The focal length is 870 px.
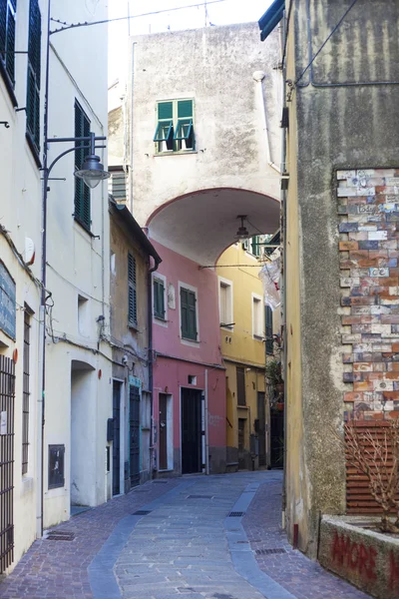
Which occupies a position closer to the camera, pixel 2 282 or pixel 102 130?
pixel 2 282

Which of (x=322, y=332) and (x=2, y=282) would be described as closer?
(x=2, y=282)

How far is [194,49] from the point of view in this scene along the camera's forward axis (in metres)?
21.7

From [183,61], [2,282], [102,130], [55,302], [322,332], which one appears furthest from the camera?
[183,61]

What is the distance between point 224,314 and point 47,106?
1618cm

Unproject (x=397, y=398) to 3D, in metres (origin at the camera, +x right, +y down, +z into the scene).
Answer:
(2.12, 1.06, 9.28)

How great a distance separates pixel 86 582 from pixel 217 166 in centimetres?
1429

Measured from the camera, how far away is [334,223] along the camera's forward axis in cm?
970

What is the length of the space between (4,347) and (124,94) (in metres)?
15.4

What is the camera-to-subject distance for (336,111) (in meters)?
9.93

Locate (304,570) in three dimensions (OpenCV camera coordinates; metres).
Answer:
(1.02, 2.63, 8.42)

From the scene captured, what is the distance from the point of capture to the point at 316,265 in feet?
31.5

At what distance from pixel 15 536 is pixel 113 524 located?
351cm

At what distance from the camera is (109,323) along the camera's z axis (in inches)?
631

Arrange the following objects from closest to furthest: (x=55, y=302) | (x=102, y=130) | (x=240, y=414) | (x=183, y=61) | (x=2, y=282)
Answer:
(x=2, y=282)
(x=55, y=302)
(x=102, y=130)
(x=183, y=61)
(x=240, y=414)

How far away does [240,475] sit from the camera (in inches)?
910

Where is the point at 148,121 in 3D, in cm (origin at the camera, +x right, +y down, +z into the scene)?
(-129, -446, 2172)

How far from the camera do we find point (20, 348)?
29.6 feet

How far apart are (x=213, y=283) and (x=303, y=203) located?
16.8 m

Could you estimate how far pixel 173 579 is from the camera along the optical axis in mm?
8023

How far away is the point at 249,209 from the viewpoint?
2225cm

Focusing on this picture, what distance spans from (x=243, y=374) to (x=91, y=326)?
47.1 ft

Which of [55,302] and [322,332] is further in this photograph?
[55,302]
